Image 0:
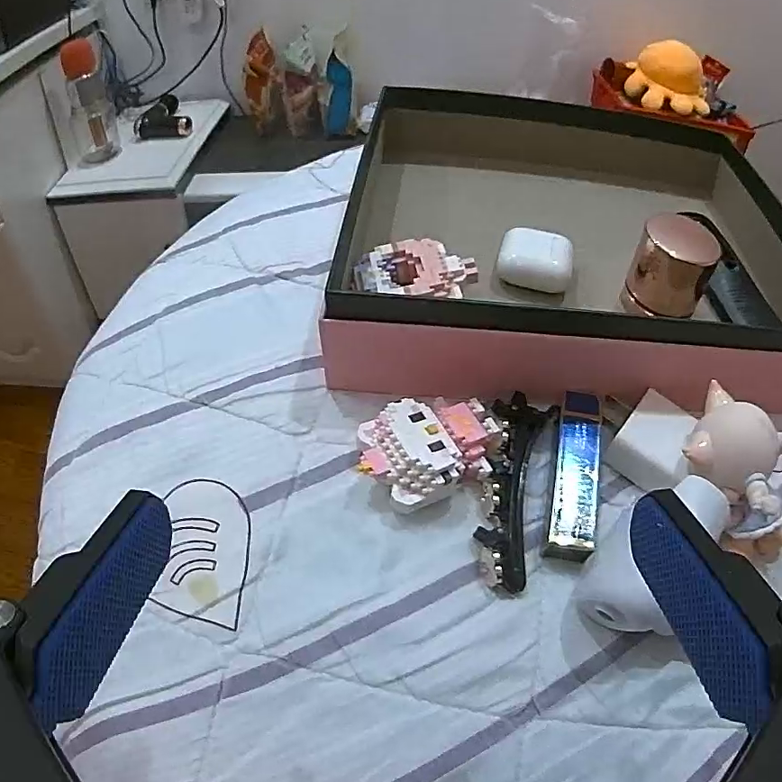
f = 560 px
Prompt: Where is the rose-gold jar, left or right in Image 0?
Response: Right.

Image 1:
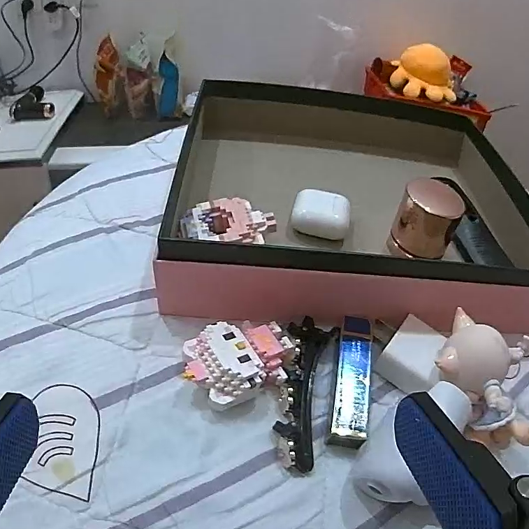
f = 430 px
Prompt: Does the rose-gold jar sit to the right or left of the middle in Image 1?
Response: Right.

